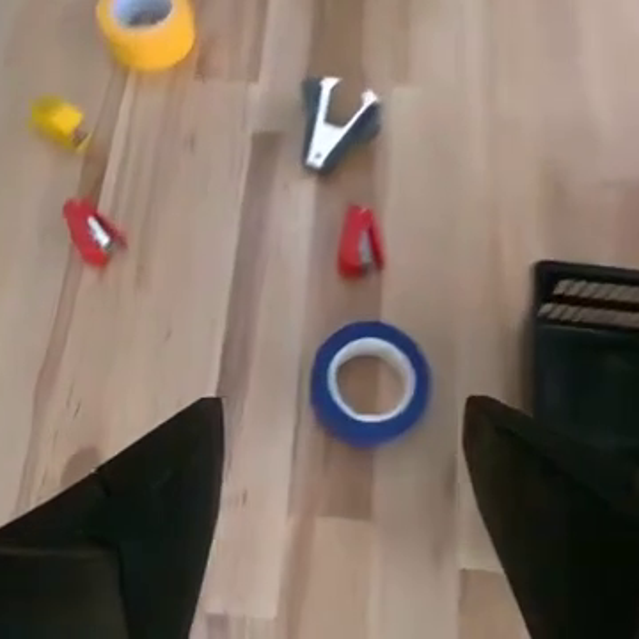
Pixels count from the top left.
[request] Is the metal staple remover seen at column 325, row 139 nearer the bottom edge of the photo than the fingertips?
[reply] No.
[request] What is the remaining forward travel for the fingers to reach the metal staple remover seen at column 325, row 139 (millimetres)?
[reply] Estimated 271 mm.
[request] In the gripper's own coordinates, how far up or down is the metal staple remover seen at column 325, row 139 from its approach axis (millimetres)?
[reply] Shift 35 mm up.
